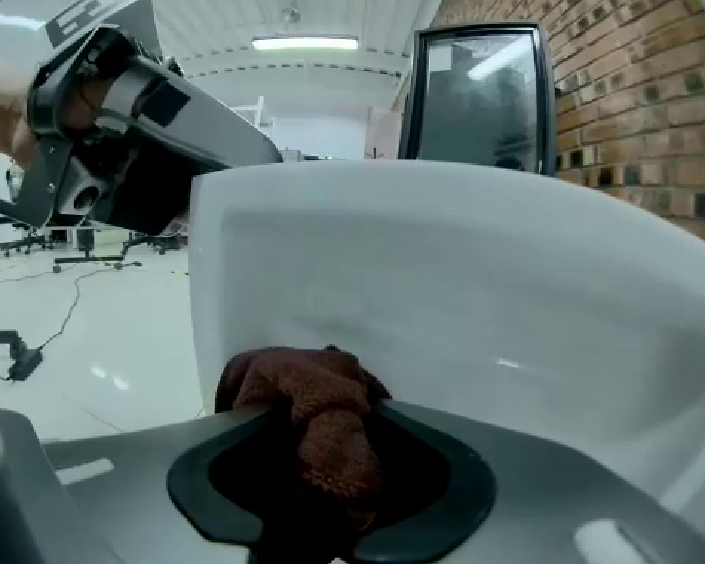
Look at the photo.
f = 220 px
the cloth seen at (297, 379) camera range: 6.8 centimetres
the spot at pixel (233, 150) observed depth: 10.7 centimetres
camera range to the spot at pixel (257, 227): 10.4 centimetres
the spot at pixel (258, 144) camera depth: 11.3 centimetres
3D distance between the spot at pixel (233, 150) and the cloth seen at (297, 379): 12.5 centimetres
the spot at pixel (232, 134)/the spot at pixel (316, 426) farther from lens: the spot at pixel (232, 134)
